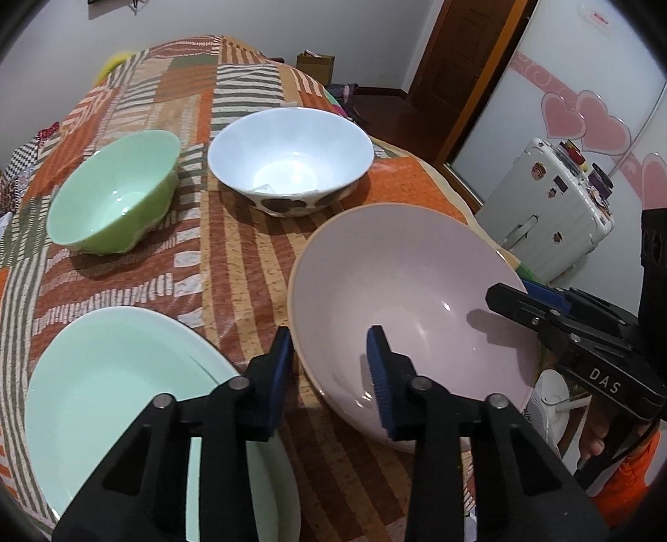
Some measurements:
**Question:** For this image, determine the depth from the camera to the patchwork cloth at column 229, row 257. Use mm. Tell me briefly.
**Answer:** 168 millimeters or so.

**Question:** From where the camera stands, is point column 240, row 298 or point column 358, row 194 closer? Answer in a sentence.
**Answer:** Point column 240, row 298 is closer to the camera.

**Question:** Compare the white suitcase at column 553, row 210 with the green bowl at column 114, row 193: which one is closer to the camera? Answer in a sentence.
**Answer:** It looks like the green bowl is nearer.

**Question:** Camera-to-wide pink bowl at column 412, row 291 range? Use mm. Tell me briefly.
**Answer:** Depth: 178 millimeters.

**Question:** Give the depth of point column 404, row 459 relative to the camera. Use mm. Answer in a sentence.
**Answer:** Its depth is about 110 millimeters.

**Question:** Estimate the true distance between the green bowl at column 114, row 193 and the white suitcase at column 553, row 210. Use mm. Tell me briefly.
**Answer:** 911 millimeters

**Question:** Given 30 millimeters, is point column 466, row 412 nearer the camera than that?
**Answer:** no

